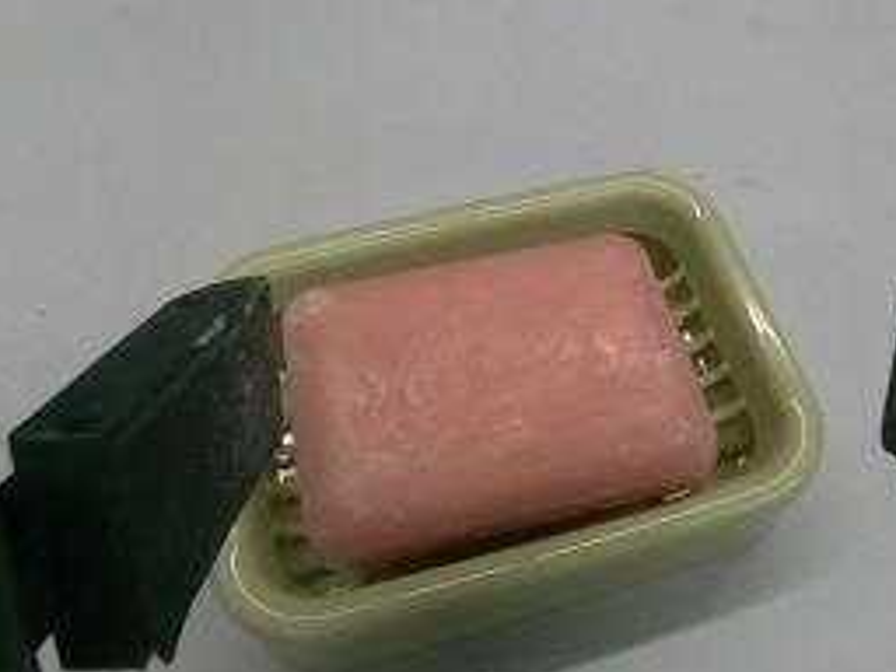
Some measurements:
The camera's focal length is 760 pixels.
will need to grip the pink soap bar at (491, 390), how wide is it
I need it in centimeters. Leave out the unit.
5

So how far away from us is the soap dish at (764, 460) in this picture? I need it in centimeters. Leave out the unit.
15

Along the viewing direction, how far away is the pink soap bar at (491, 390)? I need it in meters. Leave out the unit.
0.14

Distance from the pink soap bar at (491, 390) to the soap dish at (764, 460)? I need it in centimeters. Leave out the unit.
6

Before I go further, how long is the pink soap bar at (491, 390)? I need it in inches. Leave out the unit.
3

